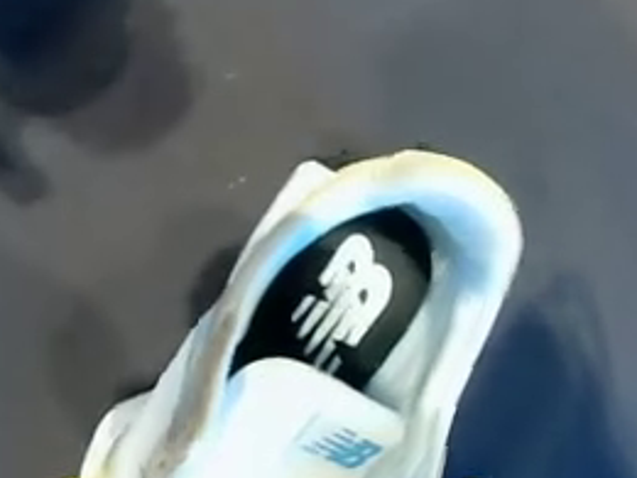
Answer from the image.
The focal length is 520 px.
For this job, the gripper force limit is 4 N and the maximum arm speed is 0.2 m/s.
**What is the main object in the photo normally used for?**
It is normally worn on the foot to protect it and provide comfort when walking.

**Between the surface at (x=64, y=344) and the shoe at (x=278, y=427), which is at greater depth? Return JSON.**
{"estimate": "surface at (x=64, y=344)"}

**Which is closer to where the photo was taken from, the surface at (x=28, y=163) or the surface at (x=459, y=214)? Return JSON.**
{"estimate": "surface at (x=459, y=214)"}

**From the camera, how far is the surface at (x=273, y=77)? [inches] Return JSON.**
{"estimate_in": 10.0}

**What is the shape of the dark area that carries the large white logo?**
The visible dark area is roughly oval.

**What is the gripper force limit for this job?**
The gripper force limit for this job is 4 N.

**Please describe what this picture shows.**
The picture shows a white and pale blue shoe with a black insole bearing a white logo, seen from above against a blurred grey background with dark bluish patches.

